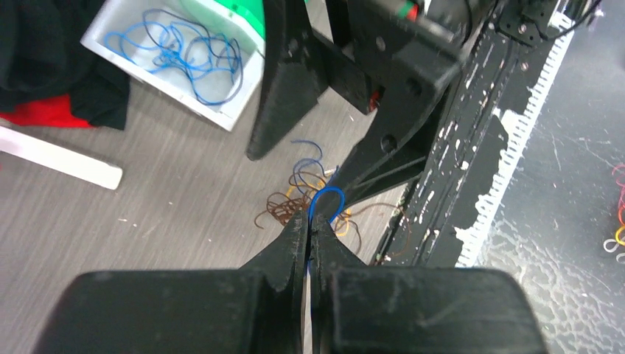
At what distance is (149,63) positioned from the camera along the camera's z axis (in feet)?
1.404

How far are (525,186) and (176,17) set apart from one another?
1.820 ft

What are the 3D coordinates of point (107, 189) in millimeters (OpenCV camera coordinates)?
(-276, 15, 427)

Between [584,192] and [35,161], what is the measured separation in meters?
0.773

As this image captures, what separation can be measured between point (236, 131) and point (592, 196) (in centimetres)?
54.5

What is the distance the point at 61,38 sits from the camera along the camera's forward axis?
21.6 centimetres

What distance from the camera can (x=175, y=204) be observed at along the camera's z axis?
0.435 metres

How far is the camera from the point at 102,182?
0.405 metres

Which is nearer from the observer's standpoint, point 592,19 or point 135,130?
point 135,130

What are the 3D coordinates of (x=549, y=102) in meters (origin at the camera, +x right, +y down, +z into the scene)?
(0.361, -0.117, 0.480)

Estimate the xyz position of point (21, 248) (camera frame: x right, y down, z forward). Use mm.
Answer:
(-384, 92, 417)

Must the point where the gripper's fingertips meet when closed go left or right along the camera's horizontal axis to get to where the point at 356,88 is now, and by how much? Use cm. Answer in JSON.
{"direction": "right", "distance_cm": 3.0}

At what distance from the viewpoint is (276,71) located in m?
0.182

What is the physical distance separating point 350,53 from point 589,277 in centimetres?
54.7

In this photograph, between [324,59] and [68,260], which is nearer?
[324,59]

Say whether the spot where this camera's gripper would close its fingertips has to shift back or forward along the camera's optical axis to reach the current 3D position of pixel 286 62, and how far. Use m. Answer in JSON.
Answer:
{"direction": "forward", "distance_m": 0.029}

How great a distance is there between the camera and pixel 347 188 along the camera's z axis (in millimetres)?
173

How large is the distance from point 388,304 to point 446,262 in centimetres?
48.2

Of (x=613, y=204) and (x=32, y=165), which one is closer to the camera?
(x=32, y=165)

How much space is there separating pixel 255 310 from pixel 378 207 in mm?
434

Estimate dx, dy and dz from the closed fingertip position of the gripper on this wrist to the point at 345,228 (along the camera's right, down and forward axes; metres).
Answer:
(0.050, 0.052, 0.305)

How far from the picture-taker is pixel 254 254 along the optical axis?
444 mm

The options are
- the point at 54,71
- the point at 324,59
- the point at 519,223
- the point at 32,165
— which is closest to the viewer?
the point at 324,59

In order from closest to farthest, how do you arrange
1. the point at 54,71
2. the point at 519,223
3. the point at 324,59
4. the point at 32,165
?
the point at 324,59 < the point at 54,71 < the point at 32,165 < the point at 519,223

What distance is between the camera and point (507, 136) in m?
0.471

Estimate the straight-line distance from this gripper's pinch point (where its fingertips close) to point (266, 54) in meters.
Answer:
0.099

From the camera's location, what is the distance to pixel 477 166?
0.469m
